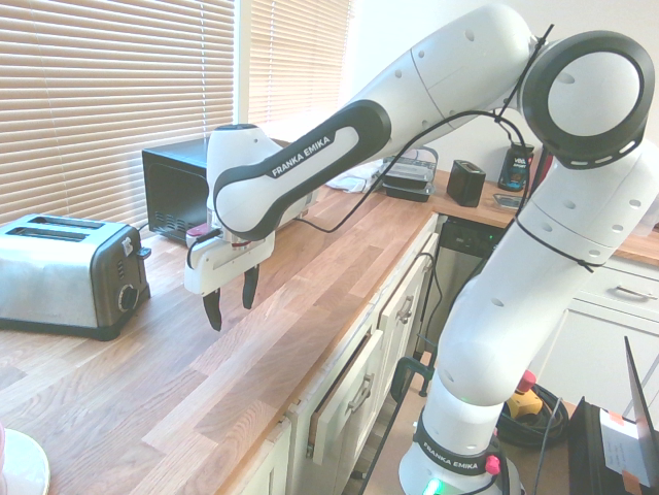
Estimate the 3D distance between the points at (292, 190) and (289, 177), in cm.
1.5
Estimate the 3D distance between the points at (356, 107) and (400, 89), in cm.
5.3
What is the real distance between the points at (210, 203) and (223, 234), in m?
0.053
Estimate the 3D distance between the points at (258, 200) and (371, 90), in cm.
18.6
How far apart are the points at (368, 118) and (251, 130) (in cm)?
21.9
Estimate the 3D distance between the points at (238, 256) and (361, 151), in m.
0.325
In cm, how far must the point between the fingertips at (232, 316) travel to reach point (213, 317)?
5.9
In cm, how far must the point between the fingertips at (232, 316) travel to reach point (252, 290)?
6.1
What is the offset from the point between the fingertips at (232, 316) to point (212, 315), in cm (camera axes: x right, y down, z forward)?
-2.0, -1.1, -5.7
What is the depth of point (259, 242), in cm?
74.5
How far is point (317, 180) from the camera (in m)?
0.484
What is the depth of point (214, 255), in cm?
63.4
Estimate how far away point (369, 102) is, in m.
0.454
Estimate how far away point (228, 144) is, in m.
0.591
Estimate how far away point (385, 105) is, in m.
0.456
